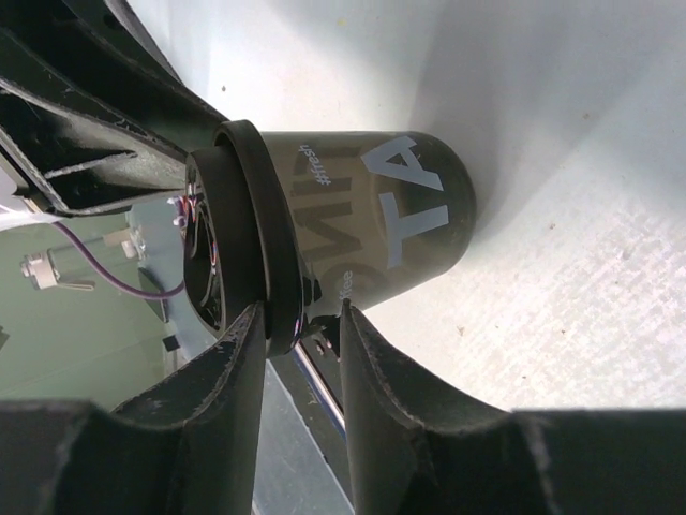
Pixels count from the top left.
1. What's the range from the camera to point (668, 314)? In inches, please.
The depth is 6.1 in.
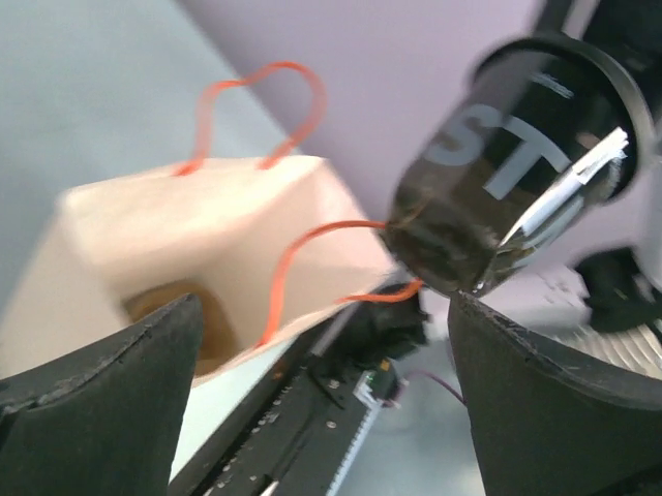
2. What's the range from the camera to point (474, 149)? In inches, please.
The depth is 6.7 in.
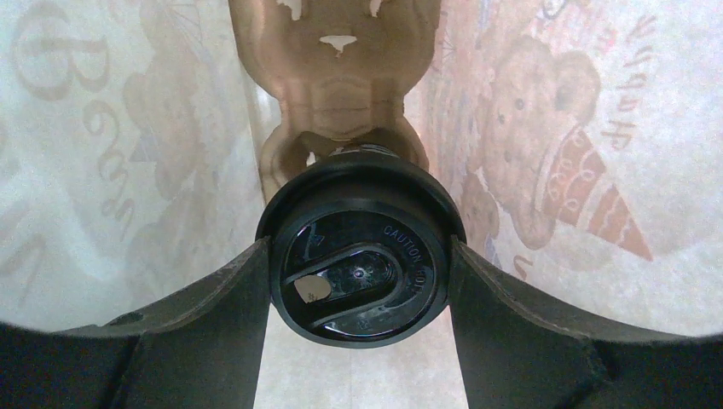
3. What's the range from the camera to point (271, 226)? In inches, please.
The depth is 5.6 in.
